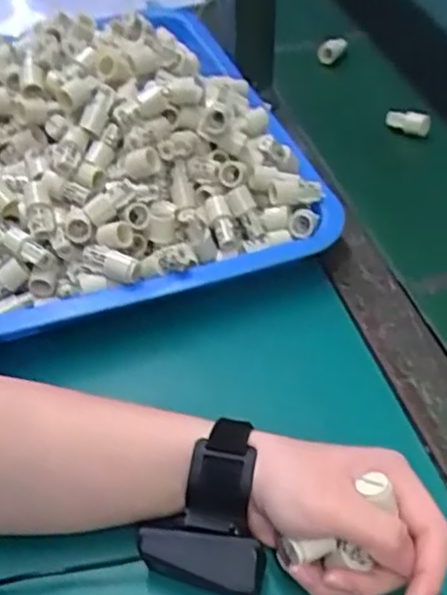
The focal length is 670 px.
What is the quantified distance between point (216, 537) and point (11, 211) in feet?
1.010

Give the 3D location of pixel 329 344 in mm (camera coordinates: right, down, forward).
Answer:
(79, 36, 504)

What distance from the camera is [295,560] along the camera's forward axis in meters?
0.333

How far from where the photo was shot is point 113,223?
1.665ft

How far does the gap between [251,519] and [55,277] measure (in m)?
0.253

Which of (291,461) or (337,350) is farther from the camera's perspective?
(337,350)

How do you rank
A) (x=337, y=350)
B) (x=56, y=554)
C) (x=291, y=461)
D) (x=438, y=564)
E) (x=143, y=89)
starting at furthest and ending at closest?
(x=143, y=89) → (x=337, y=350) → (x=56, y=554) → (x=291, y=461) → (x=438, y=564)

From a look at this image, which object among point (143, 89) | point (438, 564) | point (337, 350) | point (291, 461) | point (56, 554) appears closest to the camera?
point (438, 564)

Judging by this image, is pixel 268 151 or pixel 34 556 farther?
pixel 268 151

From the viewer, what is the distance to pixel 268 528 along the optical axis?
36.0cm

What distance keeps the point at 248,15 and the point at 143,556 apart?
632 mm

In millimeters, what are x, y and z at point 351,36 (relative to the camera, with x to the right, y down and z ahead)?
(161, -322, 913)

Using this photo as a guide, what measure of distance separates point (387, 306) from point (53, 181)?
0.889ft

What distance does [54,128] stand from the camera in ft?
1.861

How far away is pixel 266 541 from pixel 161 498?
65 mm

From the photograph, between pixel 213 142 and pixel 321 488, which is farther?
pixel 213 142

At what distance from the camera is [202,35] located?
771 mm

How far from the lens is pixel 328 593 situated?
33.1 centimetres

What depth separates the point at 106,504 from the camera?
14.98 inches

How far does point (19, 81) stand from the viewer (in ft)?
1.899

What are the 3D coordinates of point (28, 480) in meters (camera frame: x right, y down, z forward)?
(-0.116, 0.108, 0.387)

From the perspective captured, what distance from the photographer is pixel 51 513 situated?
38.5cm

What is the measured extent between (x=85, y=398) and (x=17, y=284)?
15.6cm
